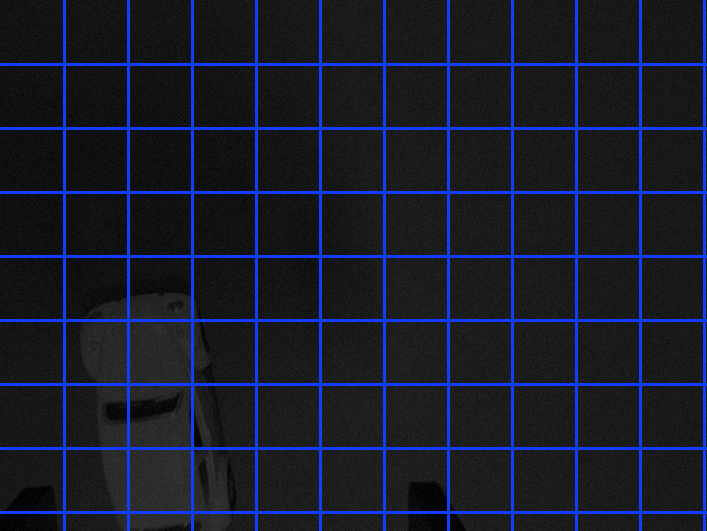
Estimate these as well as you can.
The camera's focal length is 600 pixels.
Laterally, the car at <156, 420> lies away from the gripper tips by 0.03 metres left.
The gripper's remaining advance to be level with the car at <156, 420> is 0.04 metres.
